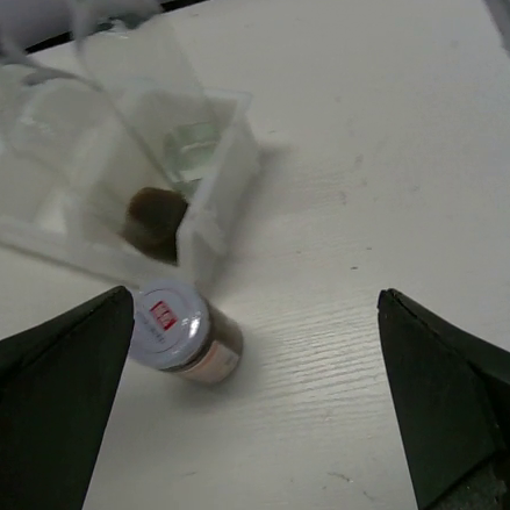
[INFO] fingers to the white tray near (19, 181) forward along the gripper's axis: 26.4 centimeters
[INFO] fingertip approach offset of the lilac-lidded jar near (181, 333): 6.3 centimeters
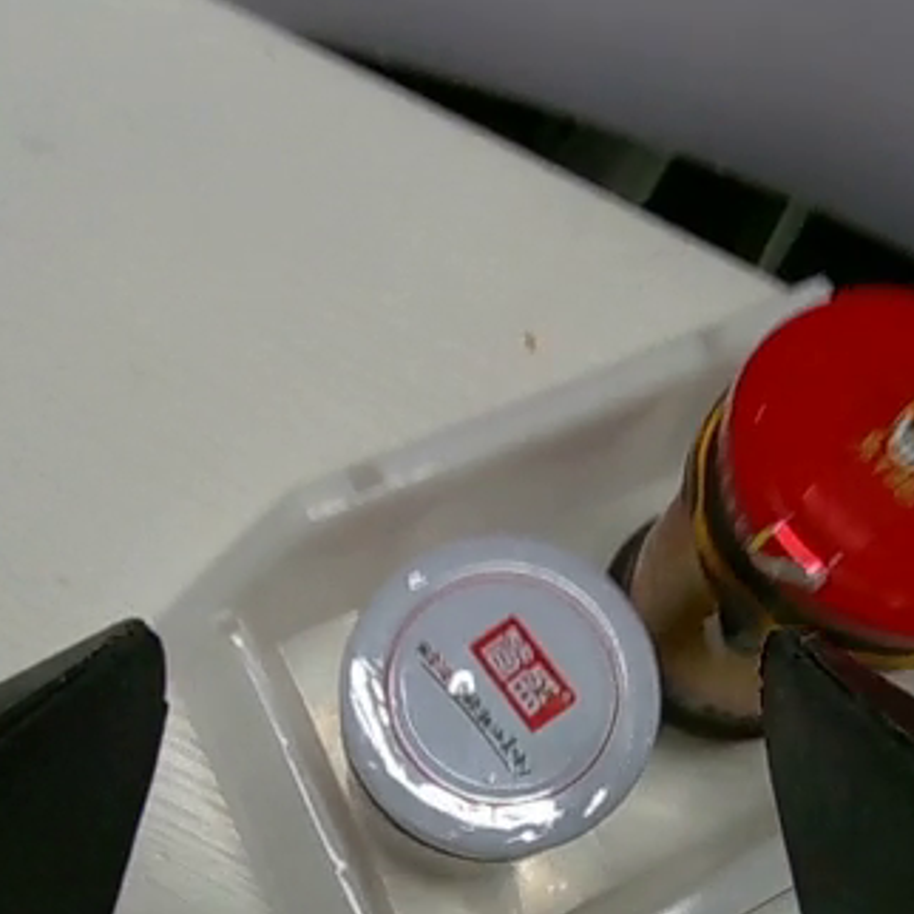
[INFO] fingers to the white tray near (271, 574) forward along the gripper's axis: 6.7 centimeters
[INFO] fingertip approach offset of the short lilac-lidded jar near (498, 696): 2.7 centimeters
